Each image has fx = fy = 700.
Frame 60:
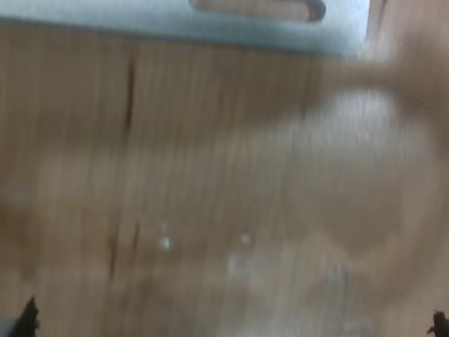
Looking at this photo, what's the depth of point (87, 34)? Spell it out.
seventeen centimetres
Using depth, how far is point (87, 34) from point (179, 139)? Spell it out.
three centimetres
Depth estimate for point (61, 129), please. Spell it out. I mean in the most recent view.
seventeen centimetres
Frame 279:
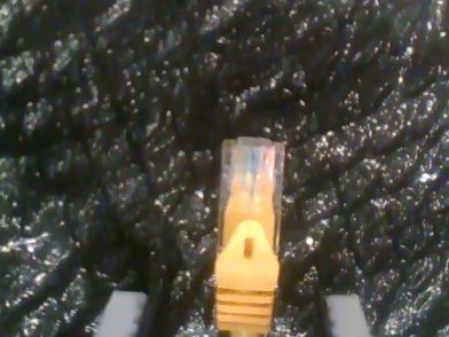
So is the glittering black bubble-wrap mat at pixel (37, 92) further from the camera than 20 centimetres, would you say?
no
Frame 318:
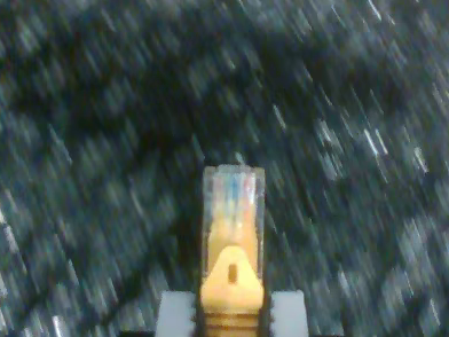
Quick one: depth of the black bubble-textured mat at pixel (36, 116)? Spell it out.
fifteen centimetres
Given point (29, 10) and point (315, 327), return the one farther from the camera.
point (315, 327)
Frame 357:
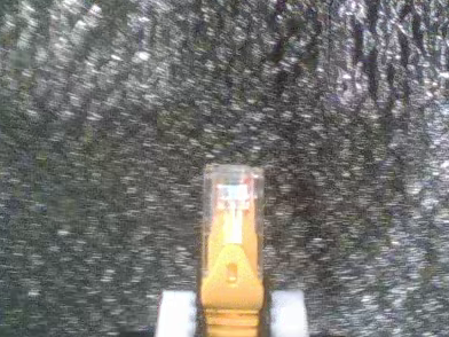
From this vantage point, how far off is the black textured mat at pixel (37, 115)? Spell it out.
twenty-nine centimetres
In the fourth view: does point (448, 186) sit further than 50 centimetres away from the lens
no
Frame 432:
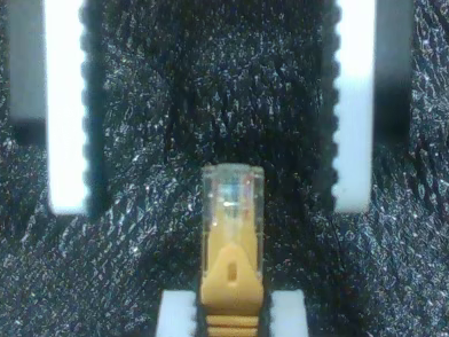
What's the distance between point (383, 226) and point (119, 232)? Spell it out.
sixteen centimetres
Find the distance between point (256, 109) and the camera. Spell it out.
forty-three centimetres
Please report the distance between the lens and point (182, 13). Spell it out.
forty-five centimetres
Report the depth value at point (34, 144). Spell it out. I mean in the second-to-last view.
twenty-nine centimetres
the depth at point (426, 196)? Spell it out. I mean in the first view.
eighteen centimetres
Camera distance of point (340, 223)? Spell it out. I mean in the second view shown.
fifteen centimetres
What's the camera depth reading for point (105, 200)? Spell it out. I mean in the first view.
seventeen centimetres
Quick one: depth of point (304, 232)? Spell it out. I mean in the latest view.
forty-two centimetres
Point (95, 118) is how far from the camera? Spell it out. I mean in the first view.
seventeen centimetres
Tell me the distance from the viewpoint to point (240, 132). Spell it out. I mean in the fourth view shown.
twenty-eight centimetres
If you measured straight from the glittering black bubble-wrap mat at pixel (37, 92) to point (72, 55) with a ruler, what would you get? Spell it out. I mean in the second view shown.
one centimetre
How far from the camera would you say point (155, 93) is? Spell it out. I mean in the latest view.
forty-four centimetres
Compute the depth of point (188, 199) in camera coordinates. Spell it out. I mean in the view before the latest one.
twenty-nine centimetres
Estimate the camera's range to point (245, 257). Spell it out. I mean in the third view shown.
thirteen centimetres
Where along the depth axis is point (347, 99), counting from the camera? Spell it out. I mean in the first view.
seventeen centimetres
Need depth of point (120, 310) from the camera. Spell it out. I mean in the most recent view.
forty-two centimetres
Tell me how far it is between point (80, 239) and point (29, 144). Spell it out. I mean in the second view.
two centimetres
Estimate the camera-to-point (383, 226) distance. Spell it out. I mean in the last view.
forty-one centimetres
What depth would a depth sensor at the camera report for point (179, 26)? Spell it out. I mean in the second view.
thirteen centimetres
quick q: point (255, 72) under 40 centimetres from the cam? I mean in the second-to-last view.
yes
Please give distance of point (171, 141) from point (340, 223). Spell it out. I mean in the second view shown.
four centimetres
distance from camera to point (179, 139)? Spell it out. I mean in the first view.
seventeen centimetres
